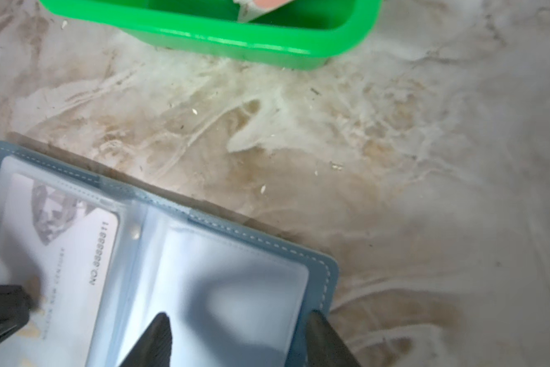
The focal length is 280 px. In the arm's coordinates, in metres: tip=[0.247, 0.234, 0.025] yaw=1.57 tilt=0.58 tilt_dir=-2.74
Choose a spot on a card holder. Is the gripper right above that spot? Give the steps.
Card holder: at (125, 256)
Where the gripper would land: (247, 315)
Offset right in the image ≈ -0.053 m
Offset up in the image ≈ 0.018 m
Image right, in the arm's axes = (cos(yaw), sin(yaw)) = (cos(1.57), sin(1.57)) = (0.001, 1.000)
Image up, in the arm's axes = (-sin(yaw), cos(yaw)) = (-1.000, 0.001)
Move = offset right × image right + offset up × image up = -0.053 × (0.001, 1.000) + 0.018 × (-1.000, 0.001) = (-0.018, -0.053) m
Target = tip + move = (0.247, 0.234) + (-0.018, -0.053) = (0.229, 0.181) m
Length of the move = √((-0.018)² + (-0.053)²) = 0.056 m
Lined up (within 0.02 m)? 0.056 ≥ 0.02, so no
